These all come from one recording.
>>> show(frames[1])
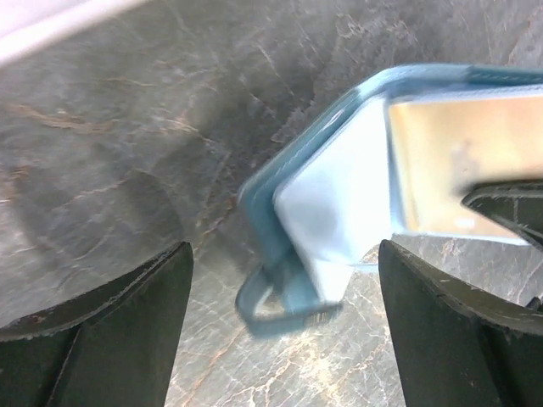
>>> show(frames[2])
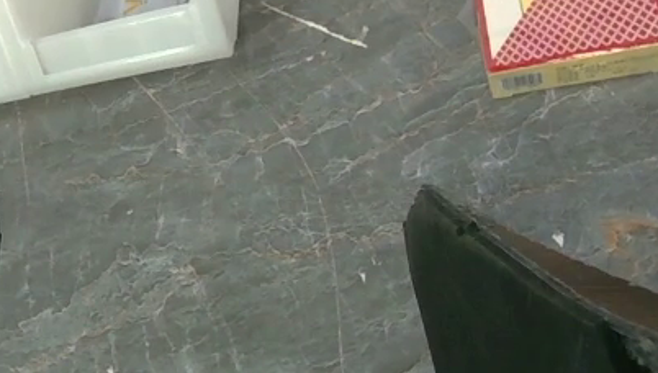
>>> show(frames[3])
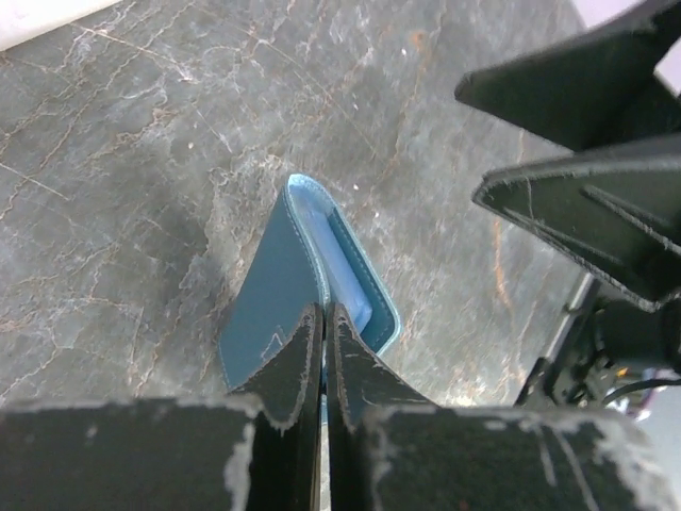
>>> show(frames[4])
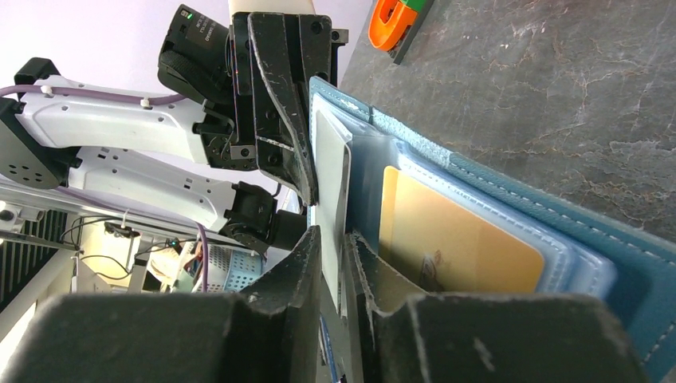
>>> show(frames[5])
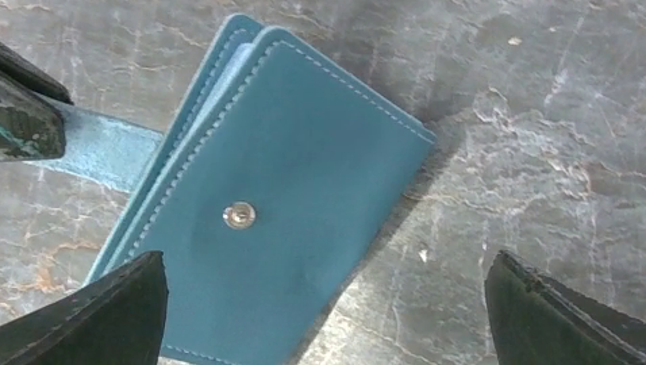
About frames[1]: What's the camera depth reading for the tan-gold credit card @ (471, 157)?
134 mm
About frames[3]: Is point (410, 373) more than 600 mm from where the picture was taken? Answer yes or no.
no
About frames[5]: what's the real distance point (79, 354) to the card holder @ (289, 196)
85 mm
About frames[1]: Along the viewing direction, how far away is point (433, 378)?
91 mm
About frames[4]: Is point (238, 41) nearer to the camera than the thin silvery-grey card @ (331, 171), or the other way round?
the thin silvery-grey card @ (331, 171)
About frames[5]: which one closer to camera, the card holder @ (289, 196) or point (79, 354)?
point (79, 354)
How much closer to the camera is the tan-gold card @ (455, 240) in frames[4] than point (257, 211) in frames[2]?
226 mm
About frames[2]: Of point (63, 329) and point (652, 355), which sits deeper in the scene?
point (63, 329)
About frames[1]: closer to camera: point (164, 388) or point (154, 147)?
point (164, 388)
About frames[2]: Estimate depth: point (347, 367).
277 mm
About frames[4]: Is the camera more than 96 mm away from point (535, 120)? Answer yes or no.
yes
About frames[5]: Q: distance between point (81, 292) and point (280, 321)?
91 mm
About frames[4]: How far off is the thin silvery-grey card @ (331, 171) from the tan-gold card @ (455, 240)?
68 mm
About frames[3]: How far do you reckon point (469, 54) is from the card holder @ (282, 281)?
312 mm
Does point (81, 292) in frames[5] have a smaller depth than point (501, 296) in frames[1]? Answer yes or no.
yes
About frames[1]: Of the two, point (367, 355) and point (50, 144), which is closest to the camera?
point (50, 144)
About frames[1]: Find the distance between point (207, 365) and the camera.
177 mm
